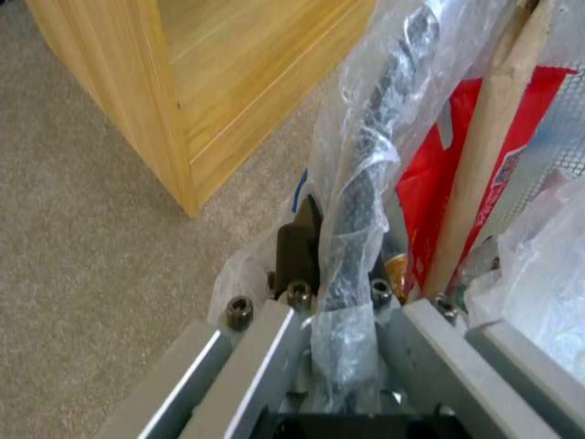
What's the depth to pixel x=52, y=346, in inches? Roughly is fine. 14 in
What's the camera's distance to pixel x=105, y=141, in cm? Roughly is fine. 47 cm
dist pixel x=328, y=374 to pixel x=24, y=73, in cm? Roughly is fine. 66 cm
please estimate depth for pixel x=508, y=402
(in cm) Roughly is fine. 6 cm
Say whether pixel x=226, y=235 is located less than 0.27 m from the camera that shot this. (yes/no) no
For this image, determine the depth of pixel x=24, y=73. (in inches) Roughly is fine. 20 in
